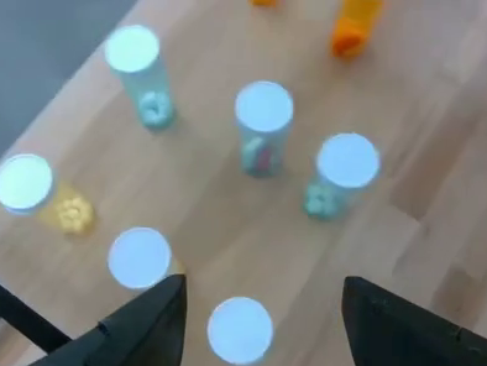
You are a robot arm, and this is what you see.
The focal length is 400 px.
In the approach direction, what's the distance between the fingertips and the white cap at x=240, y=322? About 4.3 centimetres.
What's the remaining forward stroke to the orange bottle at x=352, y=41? Around 17.5 centimetres to go.
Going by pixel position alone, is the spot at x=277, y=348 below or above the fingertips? In the picture, the spot at x=277, y=348 is below the fingertips.
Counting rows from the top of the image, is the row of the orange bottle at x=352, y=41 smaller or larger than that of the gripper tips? The row number is smaller for the orange bottle at x=352, y=41.
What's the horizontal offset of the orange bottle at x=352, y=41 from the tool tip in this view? Roughly 6.2 centimetres to the right.
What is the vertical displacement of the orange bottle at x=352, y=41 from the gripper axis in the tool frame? Go 7.9 centimetres up.
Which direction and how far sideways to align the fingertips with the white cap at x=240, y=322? 0.8 centimetres to the left to line up with the white cap at x=240, y=322.
